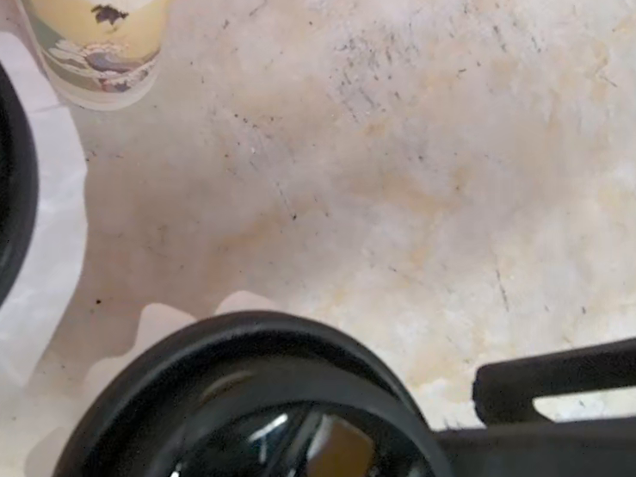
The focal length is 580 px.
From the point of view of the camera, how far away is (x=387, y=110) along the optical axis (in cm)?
35.4

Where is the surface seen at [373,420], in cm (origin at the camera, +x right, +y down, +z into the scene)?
(1.0, 3.2, 11.0)

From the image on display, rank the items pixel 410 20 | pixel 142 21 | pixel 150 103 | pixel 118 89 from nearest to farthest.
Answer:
pixel 142 21 < pixel 118 89 < pixel 150 103 < pixel 410 20

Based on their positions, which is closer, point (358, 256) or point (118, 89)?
point (118, 89)

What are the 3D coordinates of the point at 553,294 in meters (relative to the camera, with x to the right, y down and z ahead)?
(0.140, 0.031, 0.363)

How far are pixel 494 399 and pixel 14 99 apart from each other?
14.5cm

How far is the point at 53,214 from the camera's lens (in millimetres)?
117

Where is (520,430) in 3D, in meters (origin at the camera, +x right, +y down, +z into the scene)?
(0.041, 0.037, 0.125)

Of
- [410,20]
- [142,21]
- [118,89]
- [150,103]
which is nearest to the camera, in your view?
[142,21]

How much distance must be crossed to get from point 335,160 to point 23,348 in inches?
9.50

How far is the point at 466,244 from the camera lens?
0.350 metres

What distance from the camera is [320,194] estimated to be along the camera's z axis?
1.074 ft

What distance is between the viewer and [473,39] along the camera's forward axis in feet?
1.268

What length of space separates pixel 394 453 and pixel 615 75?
0.387 m

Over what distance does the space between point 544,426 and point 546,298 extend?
25.4 cm

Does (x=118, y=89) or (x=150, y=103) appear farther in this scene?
(x=150, y=103)

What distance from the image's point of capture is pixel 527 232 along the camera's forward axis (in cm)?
36.6

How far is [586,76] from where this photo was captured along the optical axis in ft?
1.346

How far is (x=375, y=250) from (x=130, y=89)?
0.508ft

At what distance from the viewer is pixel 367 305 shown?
1.057 ft

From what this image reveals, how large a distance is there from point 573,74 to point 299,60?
0.641 ft

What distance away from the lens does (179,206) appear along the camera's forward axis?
11.82 inches
